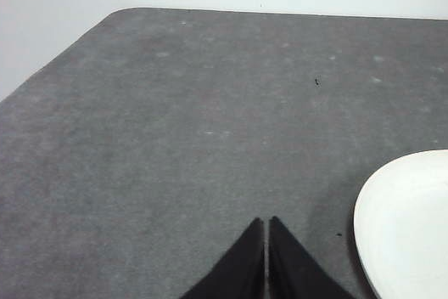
the white plate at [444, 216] horizontal offset from tool tip - right: 5.3 in
the white plate camera range - 11.7 in
